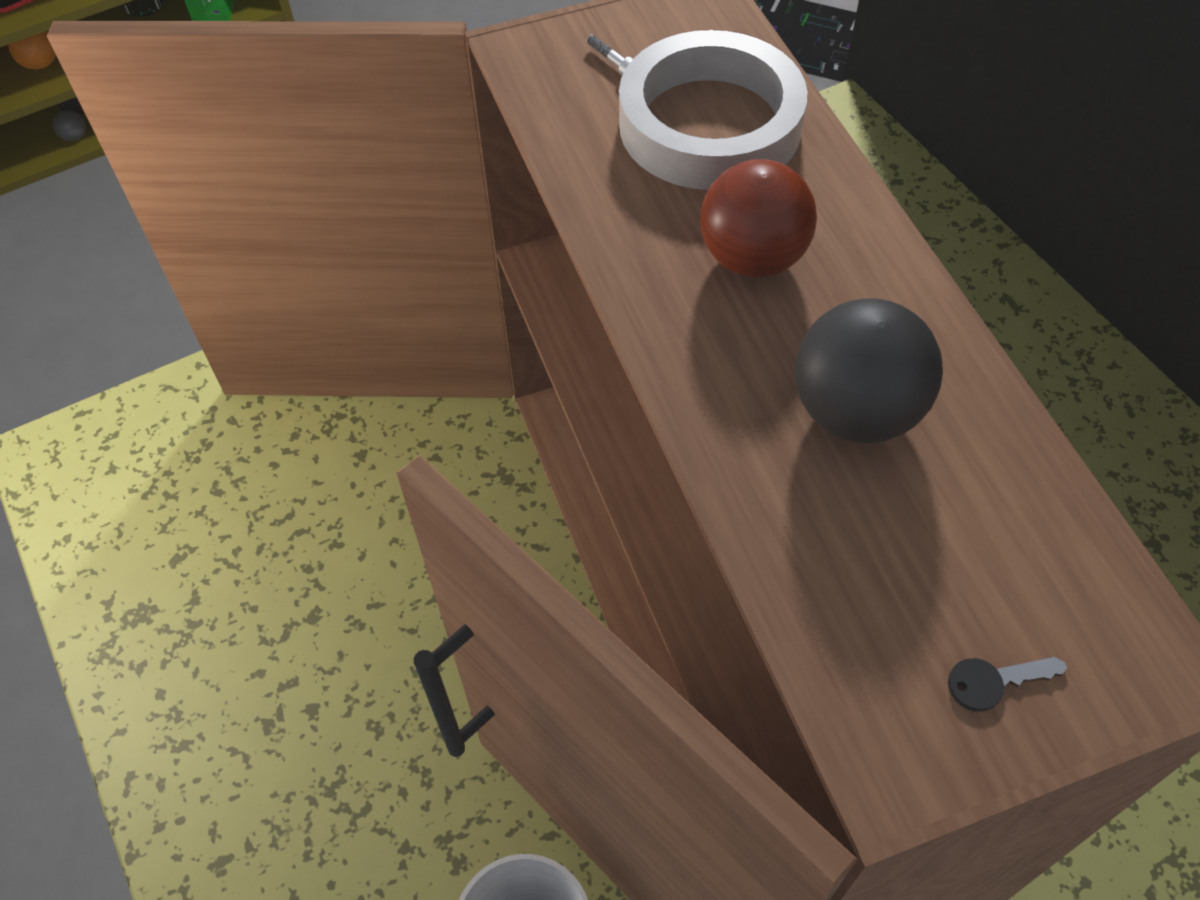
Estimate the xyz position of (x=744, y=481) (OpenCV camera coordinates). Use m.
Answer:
(0.065, 0.014, 0.516)

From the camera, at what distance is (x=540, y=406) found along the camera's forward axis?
995mm

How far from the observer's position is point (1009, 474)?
51.6 centimetres

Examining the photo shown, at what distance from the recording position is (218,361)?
0.970m

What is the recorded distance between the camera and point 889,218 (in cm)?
60.3

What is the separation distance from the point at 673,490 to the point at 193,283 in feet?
1.384

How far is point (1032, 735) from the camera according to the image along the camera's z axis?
451 millimetres

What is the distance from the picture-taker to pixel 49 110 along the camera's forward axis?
223.7 cm

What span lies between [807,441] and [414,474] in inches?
7.09

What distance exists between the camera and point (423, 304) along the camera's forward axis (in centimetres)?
90.1

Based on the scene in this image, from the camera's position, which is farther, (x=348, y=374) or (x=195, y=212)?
(x=348, y=374)

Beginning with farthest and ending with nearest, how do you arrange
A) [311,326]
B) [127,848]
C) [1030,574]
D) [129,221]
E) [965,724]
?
[129,221]
[311,326]
[127,848]
[1030,574]
[965,724]

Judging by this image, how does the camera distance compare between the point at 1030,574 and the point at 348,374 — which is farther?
the point at 348,374

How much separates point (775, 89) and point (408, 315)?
1.254ft

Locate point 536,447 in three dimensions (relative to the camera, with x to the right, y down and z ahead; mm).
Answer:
(-54, -2, 972)

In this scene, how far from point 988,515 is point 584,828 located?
36.1 centimetres

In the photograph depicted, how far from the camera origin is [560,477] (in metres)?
0.955
